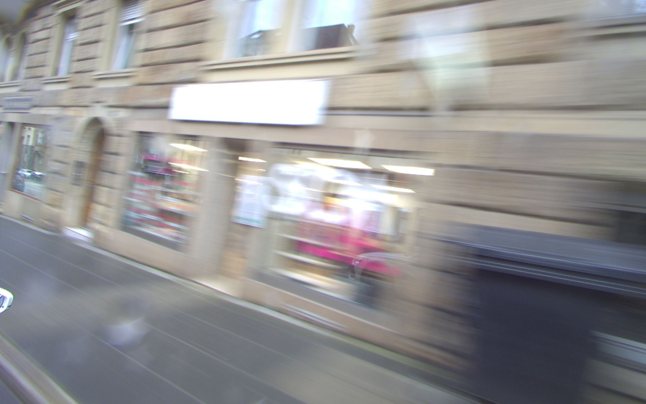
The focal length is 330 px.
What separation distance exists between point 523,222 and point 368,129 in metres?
1.94

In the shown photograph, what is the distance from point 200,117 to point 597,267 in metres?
5.51

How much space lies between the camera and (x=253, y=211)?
191 inches

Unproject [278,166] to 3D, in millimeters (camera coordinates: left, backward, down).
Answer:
(686, -4985, -646)

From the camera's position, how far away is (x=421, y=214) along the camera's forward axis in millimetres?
3618

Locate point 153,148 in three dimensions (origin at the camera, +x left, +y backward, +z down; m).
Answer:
(3.67, -7.13, -1.29)

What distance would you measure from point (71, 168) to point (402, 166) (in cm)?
804

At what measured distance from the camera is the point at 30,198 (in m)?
9.13

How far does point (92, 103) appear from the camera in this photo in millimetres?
7811

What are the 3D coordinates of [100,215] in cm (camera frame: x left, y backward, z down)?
(476, -706, 10)

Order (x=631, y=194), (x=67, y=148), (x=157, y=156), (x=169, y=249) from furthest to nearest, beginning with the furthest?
(x=67, y=148), (x=157, y=156), (x=169, y=249), (x=631, y=194)

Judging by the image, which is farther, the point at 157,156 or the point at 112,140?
the point at 112,140

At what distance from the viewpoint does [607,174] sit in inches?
112

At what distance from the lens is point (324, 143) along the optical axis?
14.2ft

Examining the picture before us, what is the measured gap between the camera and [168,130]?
6.06 m

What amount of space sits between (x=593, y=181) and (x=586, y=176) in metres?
0.12

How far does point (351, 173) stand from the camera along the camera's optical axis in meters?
7.43

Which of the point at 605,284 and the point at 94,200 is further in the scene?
the point at 94,200

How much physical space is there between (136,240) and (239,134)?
3033 mm

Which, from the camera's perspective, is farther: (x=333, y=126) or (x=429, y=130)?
(x=333, y=126)

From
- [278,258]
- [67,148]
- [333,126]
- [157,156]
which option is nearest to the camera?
[333,126]

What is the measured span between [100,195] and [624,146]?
856cm

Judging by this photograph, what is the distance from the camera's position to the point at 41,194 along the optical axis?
28.3 ft
